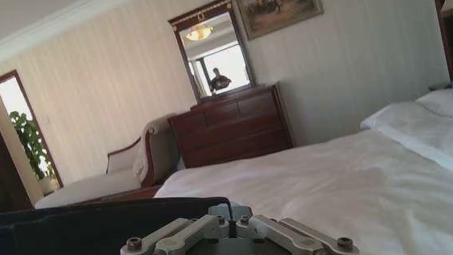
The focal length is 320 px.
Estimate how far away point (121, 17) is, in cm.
364.4
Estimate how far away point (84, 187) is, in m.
3.634
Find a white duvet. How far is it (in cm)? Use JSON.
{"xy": [360, 187], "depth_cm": 89.7}
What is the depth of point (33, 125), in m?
4.439
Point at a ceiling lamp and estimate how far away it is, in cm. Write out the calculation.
Position in the image: (201, 31)
Edge pixels: (186, 37), (213, 28)
Apparent span = √((213 - 186)² + (37 - 28)²) = 28 px
Actual span ≈ 31.9 cm
Depth = focal length · actual span / apparent span = 320 · 31.9 / 28 = 364.6 cm
